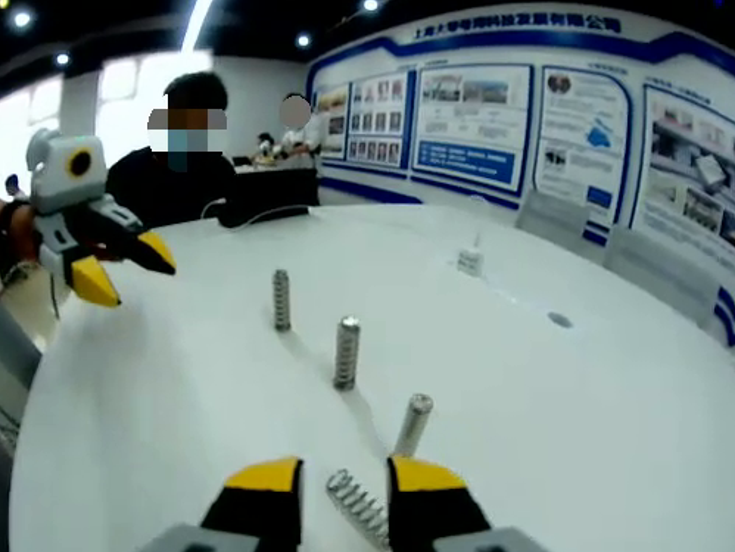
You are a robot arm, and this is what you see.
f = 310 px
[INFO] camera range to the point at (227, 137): 13 ft
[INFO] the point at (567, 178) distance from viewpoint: 6 ft
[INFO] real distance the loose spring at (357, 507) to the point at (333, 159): 14 ft
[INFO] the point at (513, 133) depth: 6 ft
